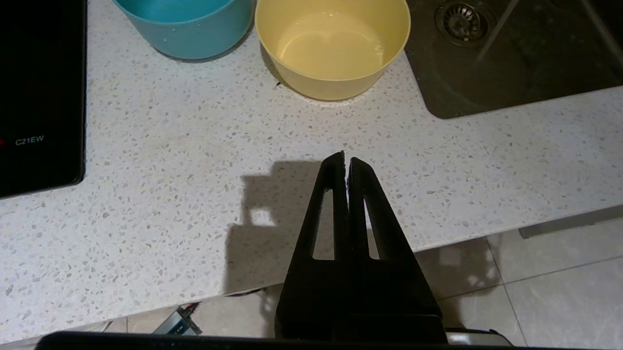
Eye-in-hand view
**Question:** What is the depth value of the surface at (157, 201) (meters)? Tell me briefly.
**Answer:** Somewhere near 0.249 m.

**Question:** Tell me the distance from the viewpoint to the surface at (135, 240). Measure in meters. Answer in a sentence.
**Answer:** I'd say 0.239 m.

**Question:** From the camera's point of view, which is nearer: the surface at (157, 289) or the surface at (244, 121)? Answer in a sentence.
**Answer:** The surface at (157, 289) sits closer.

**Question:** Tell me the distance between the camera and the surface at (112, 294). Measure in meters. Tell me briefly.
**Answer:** 0.228 m or so.

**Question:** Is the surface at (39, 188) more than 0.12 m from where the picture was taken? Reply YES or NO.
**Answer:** YES

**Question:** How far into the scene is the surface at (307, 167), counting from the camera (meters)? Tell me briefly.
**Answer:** About 0.260 m from the camera.

